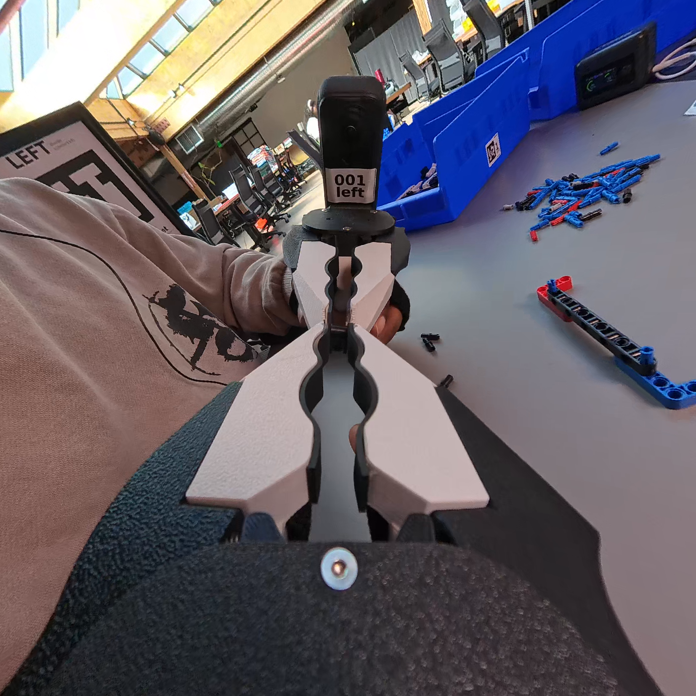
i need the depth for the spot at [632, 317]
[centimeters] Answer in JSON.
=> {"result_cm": 19.2}
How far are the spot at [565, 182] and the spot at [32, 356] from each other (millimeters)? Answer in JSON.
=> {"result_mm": 494}
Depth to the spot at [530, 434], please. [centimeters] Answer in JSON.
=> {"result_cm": 17.3}
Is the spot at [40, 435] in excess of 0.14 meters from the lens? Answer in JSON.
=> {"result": true}
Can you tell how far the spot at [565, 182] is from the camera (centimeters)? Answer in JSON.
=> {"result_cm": 33.6}
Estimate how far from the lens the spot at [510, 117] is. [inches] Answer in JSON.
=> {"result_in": 18.2}
